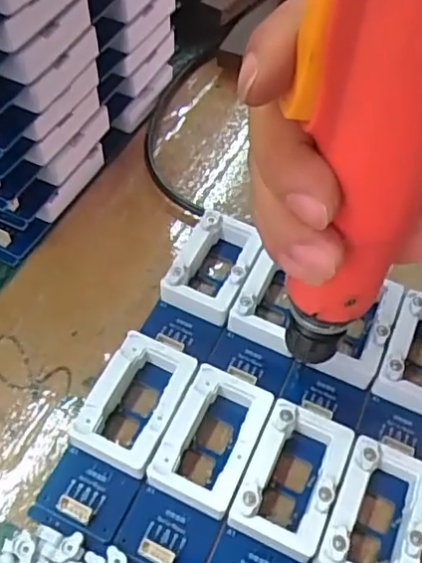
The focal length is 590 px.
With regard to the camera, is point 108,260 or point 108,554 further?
point 108,260

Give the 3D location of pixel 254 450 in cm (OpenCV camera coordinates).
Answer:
(2.0, 7.8, 27.7)

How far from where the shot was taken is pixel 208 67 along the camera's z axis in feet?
1.44

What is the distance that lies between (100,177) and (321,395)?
0.639 feet

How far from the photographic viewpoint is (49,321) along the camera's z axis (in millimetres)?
326

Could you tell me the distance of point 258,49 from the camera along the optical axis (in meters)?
0.16

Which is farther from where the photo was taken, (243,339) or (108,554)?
(243,339)

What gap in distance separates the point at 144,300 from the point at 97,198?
80 millimetres

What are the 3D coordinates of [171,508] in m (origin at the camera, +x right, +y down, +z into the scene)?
(-0.018, 0.104, 0.274)

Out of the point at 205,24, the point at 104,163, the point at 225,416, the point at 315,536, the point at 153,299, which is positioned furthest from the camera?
the point at 205,24

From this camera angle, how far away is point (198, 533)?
0.882 feet

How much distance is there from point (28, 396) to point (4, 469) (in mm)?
36

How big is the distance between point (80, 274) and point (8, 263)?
0.04 meters

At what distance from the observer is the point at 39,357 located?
0.32 m

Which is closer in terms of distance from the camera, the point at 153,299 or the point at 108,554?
the point at 108,554

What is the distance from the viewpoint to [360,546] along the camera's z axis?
277 mm

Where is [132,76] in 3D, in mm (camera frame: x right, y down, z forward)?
(-51, -134, 384)

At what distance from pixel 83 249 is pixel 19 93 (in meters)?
0.10

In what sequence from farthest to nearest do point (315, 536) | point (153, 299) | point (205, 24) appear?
point (205, 24), point (153, 299), point (315, 536)

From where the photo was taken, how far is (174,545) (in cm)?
26.5

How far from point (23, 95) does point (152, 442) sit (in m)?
0.18

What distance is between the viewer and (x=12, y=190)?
0.33 meters

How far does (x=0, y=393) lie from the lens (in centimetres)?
30.3
